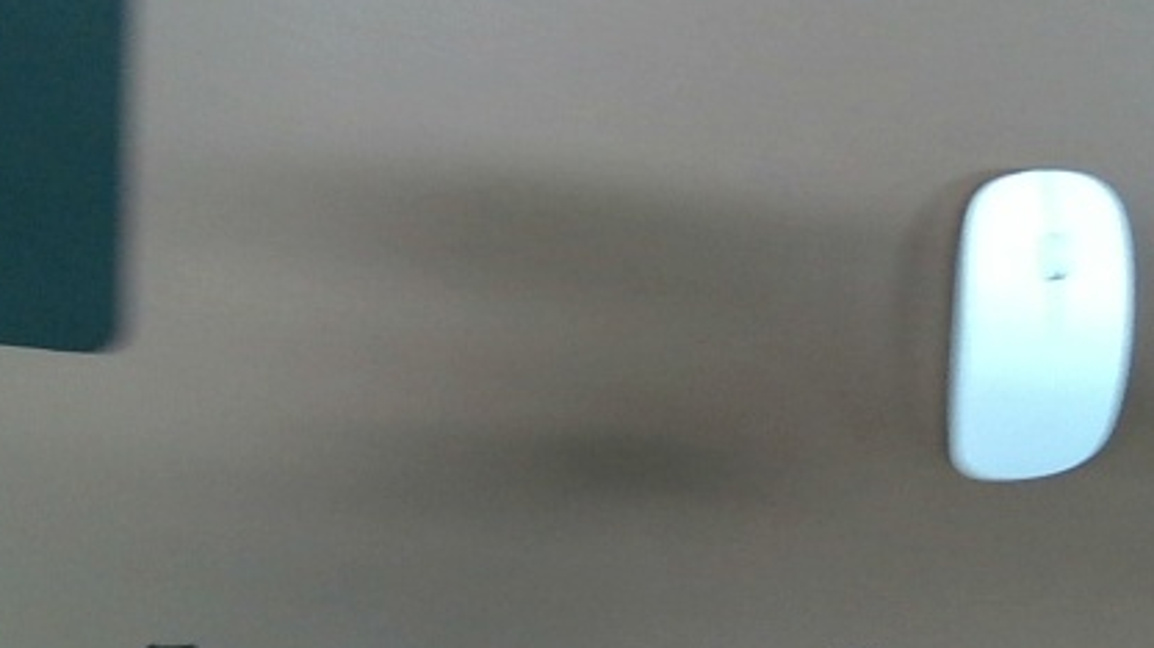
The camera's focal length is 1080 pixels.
Operator: How wide do my fingers need to spread to hold the mouse at (1041,278) in mm?
Robot: 61
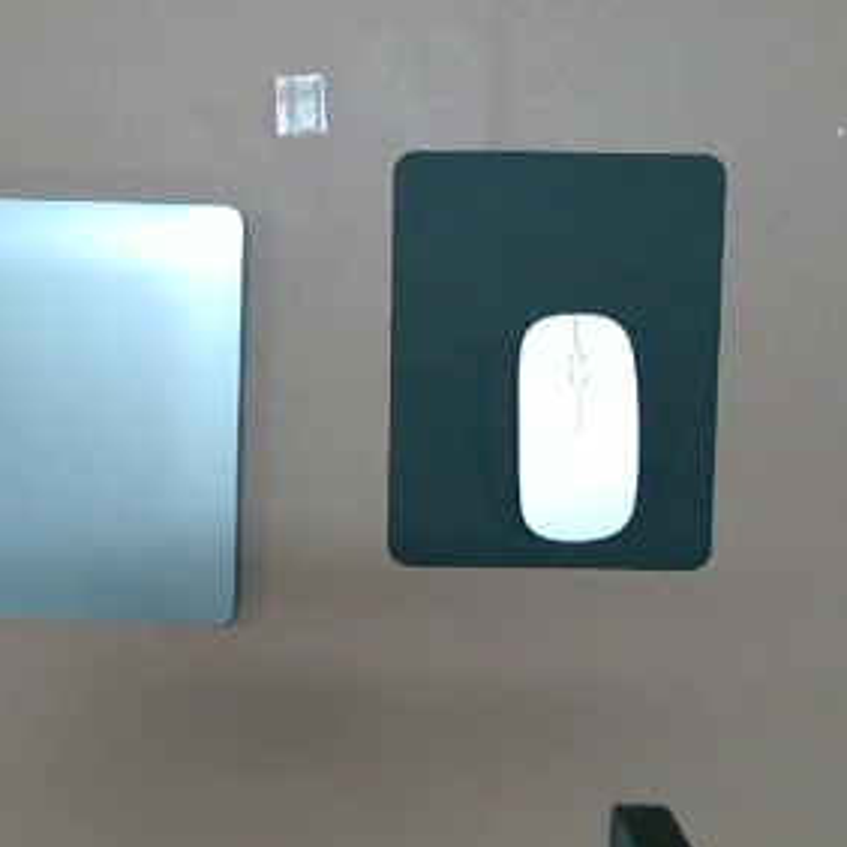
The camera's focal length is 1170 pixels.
Operator: How wide do my fingers need to spread to hold the white mouse at (578,355) in mm?
Robot: 59
